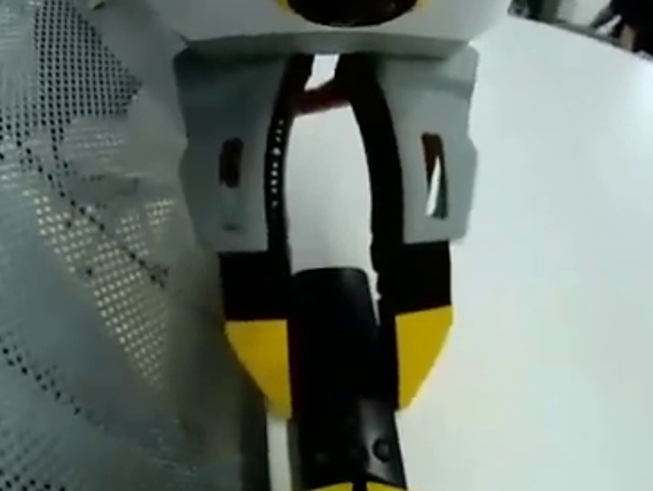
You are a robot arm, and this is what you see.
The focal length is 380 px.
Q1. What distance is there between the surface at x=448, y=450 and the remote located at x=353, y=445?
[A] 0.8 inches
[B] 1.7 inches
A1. B

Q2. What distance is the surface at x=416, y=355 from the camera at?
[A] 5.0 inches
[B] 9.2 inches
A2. A

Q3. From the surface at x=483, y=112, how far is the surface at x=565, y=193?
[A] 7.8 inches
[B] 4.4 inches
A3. B

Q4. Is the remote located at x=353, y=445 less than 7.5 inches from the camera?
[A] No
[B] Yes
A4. B

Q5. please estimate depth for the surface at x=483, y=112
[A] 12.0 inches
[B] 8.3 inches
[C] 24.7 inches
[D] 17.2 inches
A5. A

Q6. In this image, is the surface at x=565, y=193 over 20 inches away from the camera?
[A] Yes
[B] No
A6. B

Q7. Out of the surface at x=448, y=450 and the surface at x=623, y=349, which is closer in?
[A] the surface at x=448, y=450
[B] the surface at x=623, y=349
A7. A

